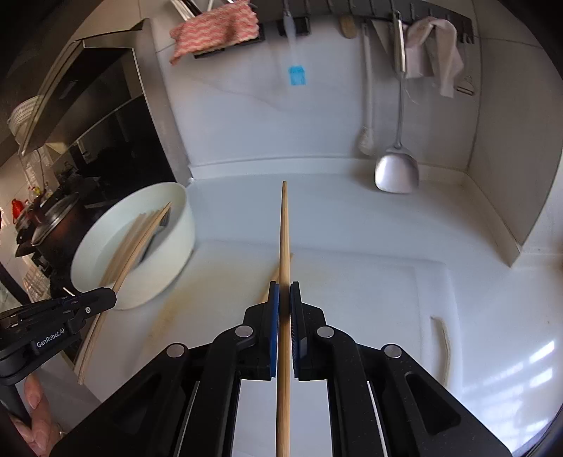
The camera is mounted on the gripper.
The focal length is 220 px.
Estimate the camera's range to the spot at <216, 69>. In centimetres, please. 35.4
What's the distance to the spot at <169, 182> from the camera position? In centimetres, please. 39.6
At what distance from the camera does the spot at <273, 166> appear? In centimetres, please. 50.0
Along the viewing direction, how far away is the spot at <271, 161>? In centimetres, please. 49.4
